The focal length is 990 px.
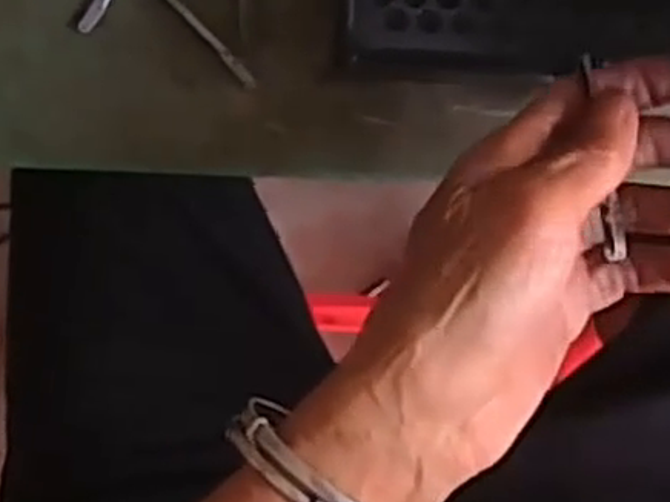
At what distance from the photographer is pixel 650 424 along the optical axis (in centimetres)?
49.8

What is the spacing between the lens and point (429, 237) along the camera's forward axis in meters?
0.298

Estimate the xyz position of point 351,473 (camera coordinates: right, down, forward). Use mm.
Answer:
(3, 61, 289)

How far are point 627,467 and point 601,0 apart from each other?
0.757 ft

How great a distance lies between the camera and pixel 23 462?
0.508 metres

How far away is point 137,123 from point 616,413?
26.2 centimetres

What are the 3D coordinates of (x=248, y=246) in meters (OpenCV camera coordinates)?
(-0.049, -0.003, 0.550)

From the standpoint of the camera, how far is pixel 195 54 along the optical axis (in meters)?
0.422

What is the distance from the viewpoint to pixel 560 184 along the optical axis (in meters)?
0.300

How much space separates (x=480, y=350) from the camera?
0.949 feet

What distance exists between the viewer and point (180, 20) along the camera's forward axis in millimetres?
421

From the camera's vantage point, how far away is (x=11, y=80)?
1.376 ft

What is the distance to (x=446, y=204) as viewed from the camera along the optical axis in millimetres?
305

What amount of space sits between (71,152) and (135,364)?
14.8 centimetres

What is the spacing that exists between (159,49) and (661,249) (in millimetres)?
215

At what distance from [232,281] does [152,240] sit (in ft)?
0.164

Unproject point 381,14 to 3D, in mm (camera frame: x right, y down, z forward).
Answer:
(17, -86, 357)
